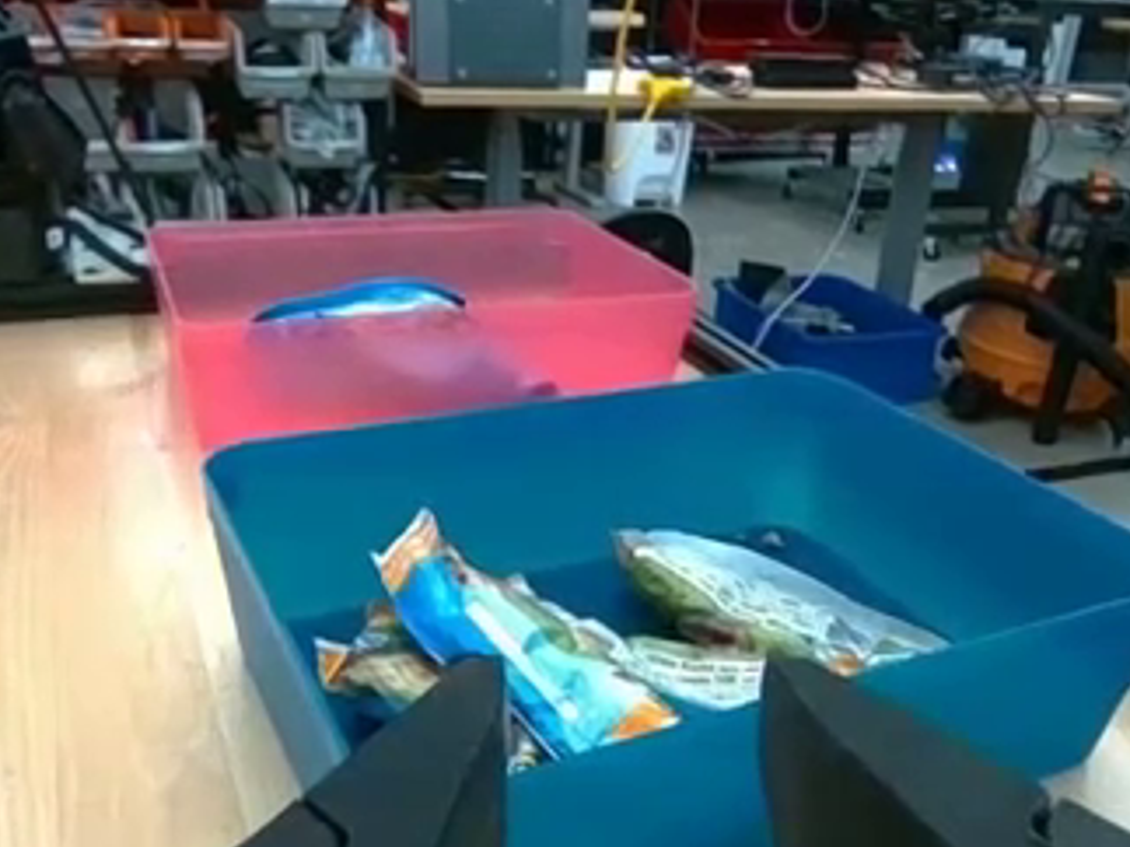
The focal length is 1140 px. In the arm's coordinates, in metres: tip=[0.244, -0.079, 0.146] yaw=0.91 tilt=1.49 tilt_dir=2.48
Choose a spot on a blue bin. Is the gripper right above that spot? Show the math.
Blue bin: at (1047, 628)
Spot straight below the gripper: below the picture
Offset right in the picture ≈ 0.123 m
Offset up in the picture ≈ 0.153 m
Picture right, in the arm's axes = (cos(yaw), sin(yaw)) = (cos(0.91), sin(0.91)) = (0.614, 0.790)
Picture up, in the arm's axes = (-sin(yaw), cos(yaw)) = (-0.790, 0.614)
Move = offset right × picture right + offset up × picture up = 0.123 × (0.614, 0.790) + 0.153 × (-0.790, 0.614) = (-0.045, 0.191) m
New position = tip + move = (0.244, -0.079) + (-0.045, 0.191) = (0.199, 0.112) m
Distance to move = √((-0.045)² + 0.191²) = 0.196 m
Lined up (within 0.02 m)? 0.196 ≥ 0.02, so no
